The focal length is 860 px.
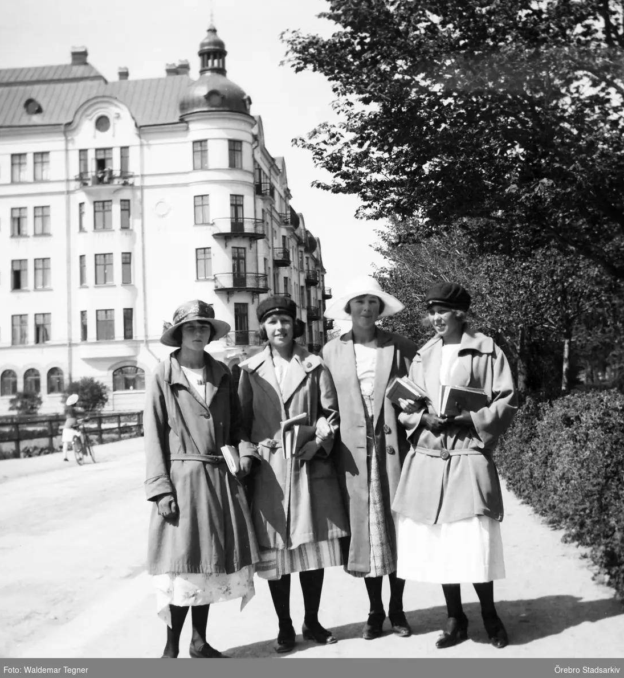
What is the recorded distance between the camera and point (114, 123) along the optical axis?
45.2 m

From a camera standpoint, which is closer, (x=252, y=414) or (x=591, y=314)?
(x=252, y=414)

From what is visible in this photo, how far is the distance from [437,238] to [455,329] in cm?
1371

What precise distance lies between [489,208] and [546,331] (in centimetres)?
825

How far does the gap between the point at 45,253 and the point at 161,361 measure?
139 ft

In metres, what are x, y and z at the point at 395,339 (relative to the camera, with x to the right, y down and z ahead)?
(0.54, 0.01, 5.54)

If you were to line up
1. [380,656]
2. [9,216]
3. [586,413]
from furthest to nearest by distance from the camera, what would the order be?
[9,216] → [586,413] → [380,656]

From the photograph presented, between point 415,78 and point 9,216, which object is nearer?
point 415,78

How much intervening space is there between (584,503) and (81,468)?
1423 centimetres

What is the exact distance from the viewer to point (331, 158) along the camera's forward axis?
1019 cm

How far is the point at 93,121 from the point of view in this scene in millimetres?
44965

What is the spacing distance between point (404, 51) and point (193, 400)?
16.3 ft

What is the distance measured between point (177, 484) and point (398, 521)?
1343 mm

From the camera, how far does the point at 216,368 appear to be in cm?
518

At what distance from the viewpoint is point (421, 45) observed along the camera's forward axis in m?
8.42

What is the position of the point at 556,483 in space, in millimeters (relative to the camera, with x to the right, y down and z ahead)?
(2128, 1258, 7469)

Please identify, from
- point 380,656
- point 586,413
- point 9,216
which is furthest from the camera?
point 9,216

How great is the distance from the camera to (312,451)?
5.09m

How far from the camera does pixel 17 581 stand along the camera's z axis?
709 centimetres

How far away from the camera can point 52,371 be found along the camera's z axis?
140 ft

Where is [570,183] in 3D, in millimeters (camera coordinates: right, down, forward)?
(2524, -1524, 8391)

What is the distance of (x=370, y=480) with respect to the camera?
5207 mm

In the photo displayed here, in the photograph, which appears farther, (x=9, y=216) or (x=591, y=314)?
(x=9, y=216)
